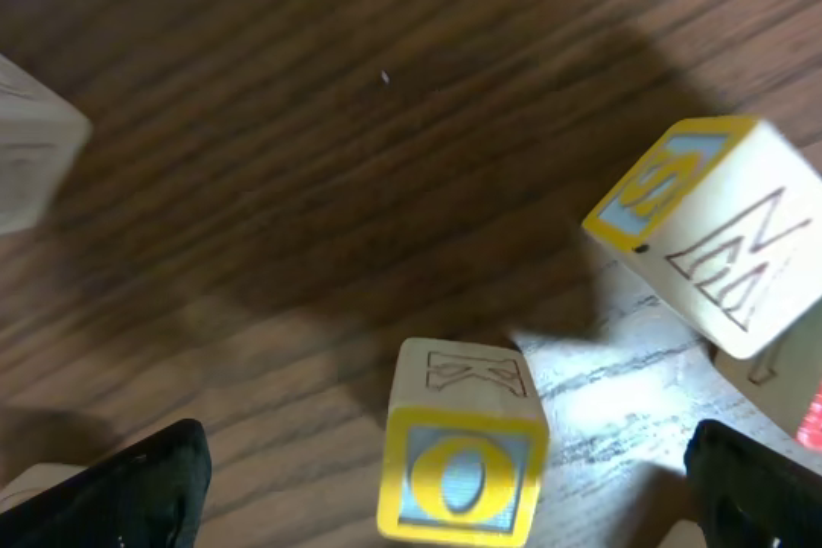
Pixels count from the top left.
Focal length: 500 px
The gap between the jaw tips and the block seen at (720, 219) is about 6.4 centimetres.
